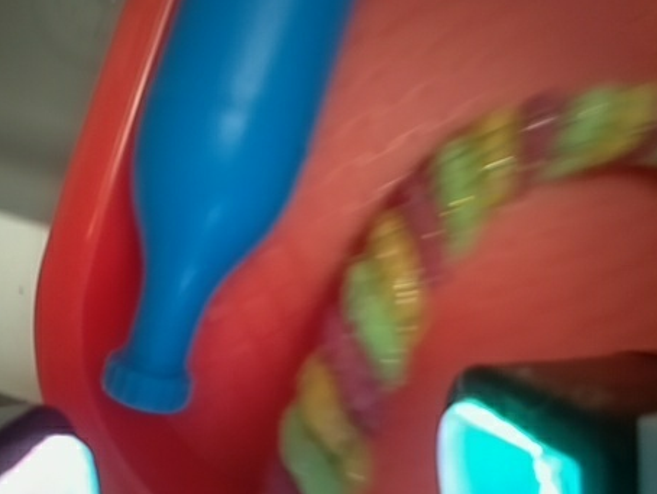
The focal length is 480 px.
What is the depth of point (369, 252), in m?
0.093
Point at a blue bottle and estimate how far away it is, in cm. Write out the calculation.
Position in the image: (232, 134)
Opposite edges: (141, 125), (296, 177)
Apparent size = sqrt((296 - 141)^2 + (177 - 125)^2) = 163 px
Actual size: about 3.0 cm
Depth = focal length * actual size / apparent size = 480 * 3.0 / 163 = 8.8 cm
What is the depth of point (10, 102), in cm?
11.9
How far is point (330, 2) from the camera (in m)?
0.087
